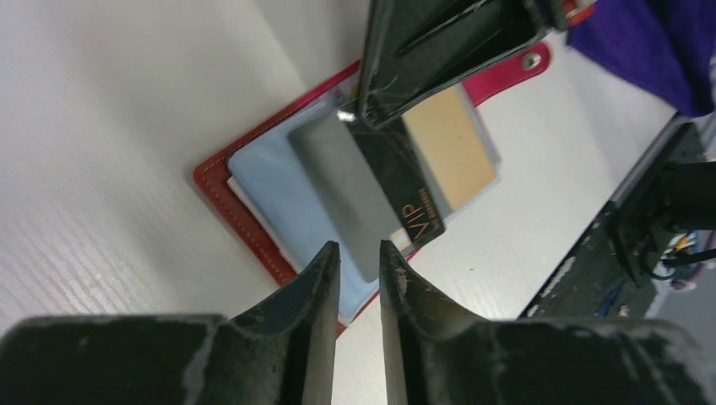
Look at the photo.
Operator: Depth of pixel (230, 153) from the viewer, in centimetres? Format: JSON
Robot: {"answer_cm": 15.8}
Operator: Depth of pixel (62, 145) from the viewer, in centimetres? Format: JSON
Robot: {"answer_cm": 13.1}
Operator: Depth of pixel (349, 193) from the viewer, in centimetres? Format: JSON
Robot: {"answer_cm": 17.6}
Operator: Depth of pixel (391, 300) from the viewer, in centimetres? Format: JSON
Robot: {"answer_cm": 8.9}
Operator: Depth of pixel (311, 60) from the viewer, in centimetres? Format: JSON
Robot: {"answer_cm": 18.0}
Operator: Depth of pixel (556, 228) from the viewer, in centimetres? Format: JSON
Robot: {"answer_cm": 27.6}
